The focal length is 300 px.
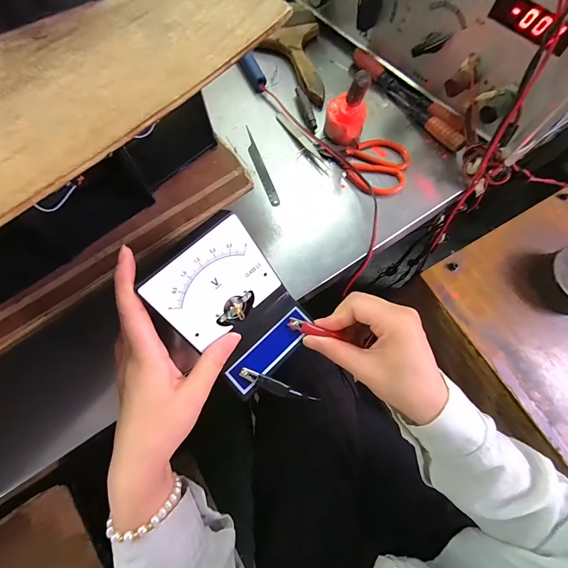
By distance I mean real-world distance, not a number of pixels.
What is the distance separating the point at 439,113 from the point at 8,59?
424 millimetres

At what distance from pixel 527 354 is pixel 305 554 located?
0.394 meters

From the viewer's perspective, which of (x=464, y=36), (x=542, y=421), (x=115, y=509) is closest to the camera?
(x=115, y=509)

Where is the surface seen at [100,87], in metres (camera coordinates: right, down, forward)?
(-0.123, -0.132, 0.202)

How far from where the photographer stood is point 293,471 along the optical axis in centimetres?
42.4

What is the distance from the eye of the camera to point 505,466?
0.245m

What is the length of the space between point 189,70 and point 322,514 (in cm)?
50.8

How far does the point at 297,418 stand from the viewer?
44.3 centimetres

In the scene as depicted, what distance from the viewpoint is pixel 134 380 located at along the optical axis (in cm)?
22.1

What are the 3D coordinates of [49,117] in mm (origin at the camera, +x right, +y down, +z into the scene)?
(-152, -108, 194)

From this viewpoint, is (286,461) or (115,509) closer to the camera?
(115,509)

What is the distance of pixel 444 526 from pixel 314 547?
16.3 centimetres

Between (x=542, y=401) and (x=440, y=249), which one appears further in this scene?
(x=440, y=249)

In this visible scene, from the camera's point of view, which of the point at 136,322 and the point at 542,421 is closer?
the point at 136,322

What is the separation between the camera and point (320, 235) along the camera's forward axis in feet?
1.090

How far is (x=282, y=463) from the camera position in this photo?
0.428 meters

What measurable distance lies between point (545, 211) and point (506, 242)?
9.5cm

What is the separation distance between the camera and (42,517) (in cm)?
38.7

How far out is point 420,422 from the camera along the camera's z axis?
24.4cm

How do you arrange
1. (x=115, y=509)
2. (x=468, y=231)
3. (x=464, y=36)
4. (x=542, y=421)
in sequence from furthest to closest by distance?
(x=468, y=231) > (x=542, y=421) > (x=464, y=36) > (x=115, y=509)

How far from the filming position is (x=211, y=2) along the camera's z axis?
23.3cm

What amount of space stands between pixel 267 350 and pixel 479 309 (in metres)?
0.330

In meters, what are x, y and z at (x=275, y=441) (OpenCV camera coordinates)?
(-0.012, 0.229, 0.437)
